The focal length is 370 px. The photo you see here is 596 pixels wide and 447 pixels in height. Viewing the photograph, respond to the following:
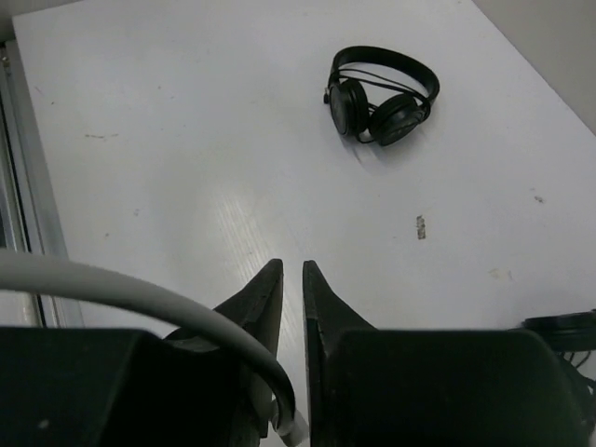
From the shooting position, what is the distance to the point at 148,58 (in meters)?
0.524

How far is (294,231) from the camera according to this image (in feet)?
1.411

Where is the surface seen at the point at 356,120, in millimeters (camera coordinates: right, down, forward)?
(61, -123, 447)

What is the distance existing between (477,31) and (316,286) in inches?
25.23

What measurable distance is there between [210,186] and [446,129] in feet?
1.072

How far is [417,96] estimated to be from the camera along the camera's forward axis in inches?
17.64

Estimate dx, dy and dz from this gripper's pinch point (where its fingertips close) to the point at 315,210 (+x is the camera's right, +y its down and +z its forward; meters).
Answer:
(0.017, -0.031, 0.293)

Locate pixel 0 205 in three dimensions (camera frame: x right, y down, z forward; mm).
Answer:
(-351, -18, 415)

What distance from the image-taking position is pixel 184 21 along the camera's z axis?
55.7 centimetres

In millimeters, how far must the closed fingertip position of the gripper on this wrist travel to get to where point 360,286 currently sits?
273

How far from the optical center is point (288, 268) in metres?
0.411

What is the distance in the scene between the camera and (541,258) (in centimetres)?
43.4

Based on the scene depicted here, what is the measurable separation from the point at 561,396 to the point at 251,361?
5.8 centimetres

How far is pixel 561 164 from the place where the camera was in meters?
0.491

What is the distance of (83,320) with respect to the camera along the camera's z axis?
377mm

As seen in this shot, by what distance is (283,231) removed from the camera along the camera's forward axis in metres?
0.429

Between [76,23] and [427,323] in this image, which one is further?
[76,23]

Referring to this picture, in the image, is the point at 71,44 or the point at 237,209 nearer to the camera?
the point at 237,209

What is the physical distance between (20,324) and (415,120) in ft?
1.596

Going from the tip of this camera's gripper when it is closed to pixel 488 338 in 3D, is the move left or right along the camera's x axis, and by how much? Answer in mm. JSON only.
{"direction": "right", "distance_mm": 23}

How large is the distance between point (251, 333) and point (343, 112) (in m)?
0.405

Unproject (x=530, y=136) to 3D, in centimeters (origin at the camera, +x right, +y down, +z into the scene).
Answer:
(31.4, -11.8, 50.8)

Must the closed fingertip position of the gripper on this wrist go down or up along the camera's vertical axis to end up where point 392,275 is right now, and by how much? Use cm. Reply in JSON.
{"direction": "down", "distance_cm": 4.3}

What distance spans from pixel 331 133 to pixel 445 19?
1.014ft

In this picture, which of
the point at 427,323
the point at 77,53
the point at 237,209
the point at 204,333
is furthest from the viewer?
the point at 77,53

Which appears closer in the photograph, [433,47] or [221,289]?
[221,289]

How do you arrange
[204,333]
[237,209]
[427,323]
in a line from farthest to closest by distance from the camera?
[237,209], [427,323], [204,333]
